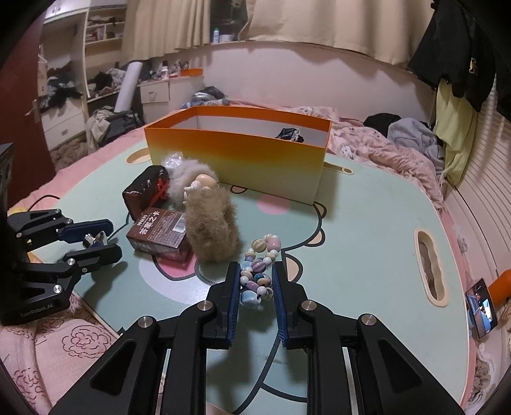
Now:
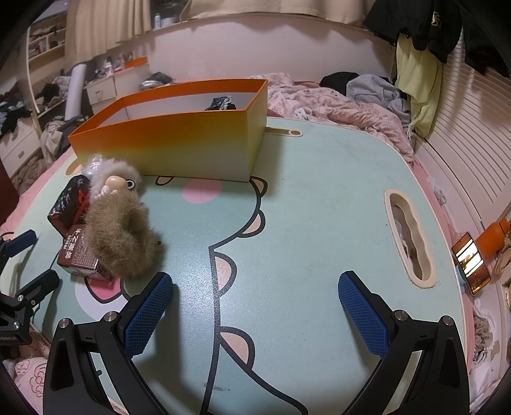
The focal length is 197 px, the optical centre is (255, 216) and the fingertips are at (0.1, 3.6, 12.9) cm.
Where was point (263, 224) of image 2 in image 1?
[323, 239]
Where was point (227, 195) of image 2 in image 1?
[295, 212]
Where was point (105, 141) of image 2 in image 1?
[179, 142]
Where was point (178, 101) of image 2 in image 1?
[248, 123]
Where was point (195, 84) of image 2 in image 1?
[265, 111]
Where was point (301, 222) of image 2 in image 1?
[351, 242]
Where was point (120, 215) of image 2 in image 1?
[223, 207]
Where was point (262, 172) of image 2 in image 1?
[322, 199]
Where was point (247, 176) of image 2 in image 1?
[312, 201]
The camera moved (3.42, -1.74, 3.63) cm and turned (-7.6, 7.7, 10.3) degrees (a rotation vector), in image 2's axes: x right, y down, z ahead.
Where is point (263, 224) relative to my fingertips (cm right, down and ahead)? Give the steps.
Same point in image 1: (323, 239)
Lens distortion: too large to triangulate
Depth ≈ 14.5 cm
Right of the camera = (x − centre x) × depth / focal length = (263 − 255) × 14.5 / 197 = 0.6 cm
Down from the camera = (y − centre y) × depth / focal length = (224 − 216) × 14.5 / 197 = 0.6 cm
From the fingertips = (right, down, depth) − fingertips = (0.6, 0.6, 14.5) − (0.1, 3.6, 12.9) = (0.5, -3.0, 1.6) cm
If I closed now, would that point be between the fingertips? no
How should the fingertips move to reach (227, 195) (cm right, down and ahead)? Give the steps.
Same point in image 1: (295, 212)
Lens distortion: small
With the camera's turn undone = (295, 212) rotated by (7.6, -7.7, -10.3) degrees = (265, 181)
Disparity in x = 265 − 227 = 38 px
Pixels from centre = 265 − 255 = 10 px
Depth = (focal length × move right − pixels from centre × move ahead) / disparity = (197 × 3.42 − 10 × 3.63) / 38 = (673.74 − 36.3) / 38 = 637.44 / 38 = 16.8 cm
Right of the camera = (x − centre x) × depth / focal length = (227 − 255) × 16.8 / 197 = -2.4 cm
Down from the camera = (y − centre y) × depth / focal length = (195 − 216) × 16.8 / 197 = -1.8 cm
From the fingertips = (right, down, depth) − fingertips = (-2.4, -1.8, 16.8) − (0.1, 3.6, 12.9) = (-2.5, -5.4, 3.9) cm
If I closed now, would that point be between the fingertips? no
